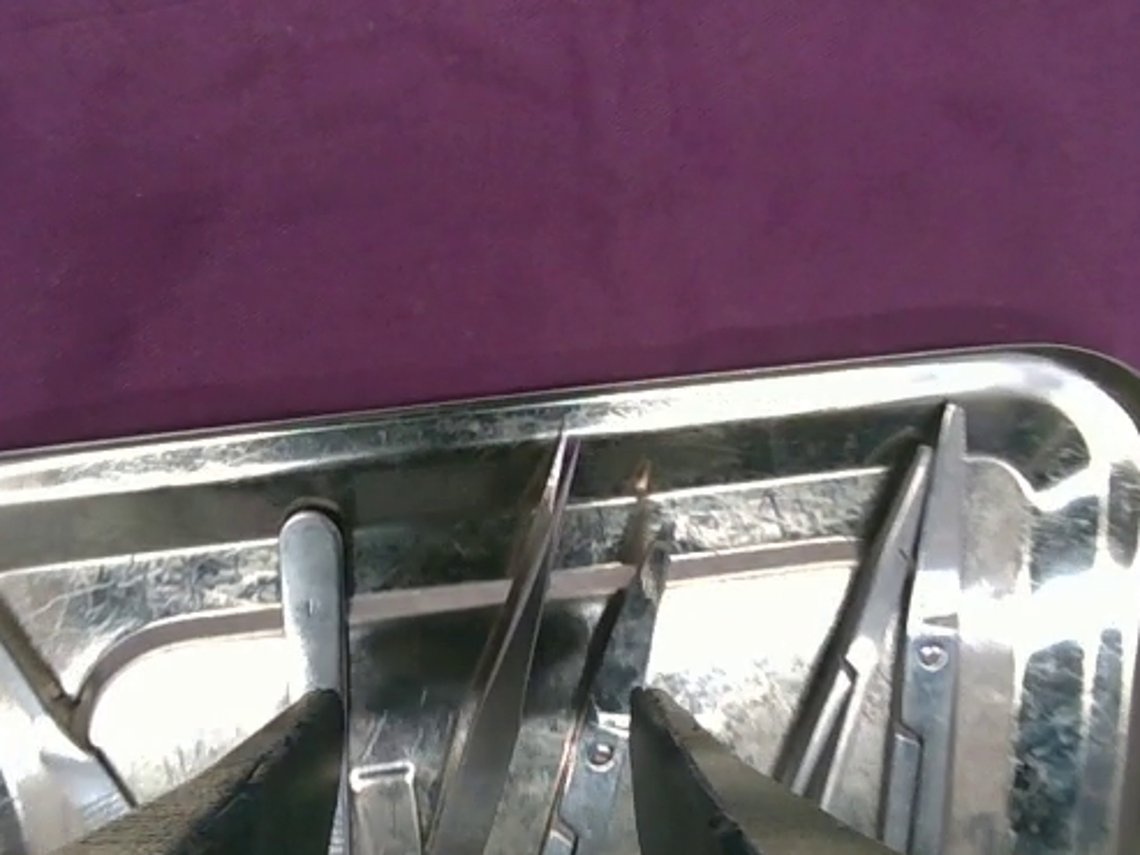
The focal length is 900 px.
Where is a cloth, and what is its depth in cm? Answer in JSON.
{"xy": [119, 209], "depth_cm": 14.4}
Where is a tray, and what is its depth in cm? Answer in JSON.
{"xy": [130, 553], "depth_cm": 15.8}
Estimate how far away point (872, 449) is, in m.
0.165
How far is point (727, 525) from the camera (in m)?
0.166
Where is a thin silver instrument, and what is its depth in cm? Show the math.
Pixel: (472, 779)
Edge pixels: (456, 724), (514, 741)
Size in the image = sqrt((514 - 456)^2 + (741 - 724)^2) = 60 px
Actual size ≈ 1.2 cm
Depth = focal length * actual size / size in the image = 900 * 1.2 / 60 = 18.0 cm
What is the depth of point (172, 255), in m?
0.146
